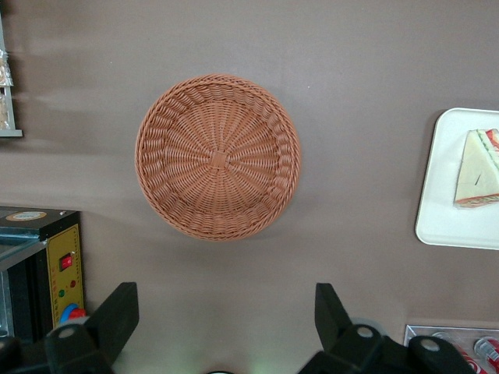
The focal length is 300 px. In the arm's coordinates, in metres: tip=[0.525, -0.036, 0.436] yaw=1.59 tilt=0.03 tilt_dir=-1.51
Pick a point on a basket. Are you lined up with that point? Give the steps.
Basket: at (217, 147)
Spot straight below the gripper: (251, 181)
Gap right in the image ≈ -0.065 m
Gap up in the image ≈ 0.065 m
Image right, in the arm's axes = (cos(yaw), sin(yaw)) = (cos(1.59), sin(1.59)) = (-0.019, 1.000)
Image up, in the arm's axes = (-sin(yaw), cos(yaw)) = (-1.000, -0.019)
Move = gap right × image right + gap up × image up = -0.065 × (-0.019, 1.000) + 0.065 × (-1.000, -0.019) = (-0.064, -0.066) m
New position = tip + move = (0.525, -0.036) + (-0.064, -0.066) = (0.461, -0.102) m
Length of the move = √((-0.064)² + (-0.066)²) = 0.092 m
Lined up (within 0.02 m)? 0.092 ≥ 0.02, so no
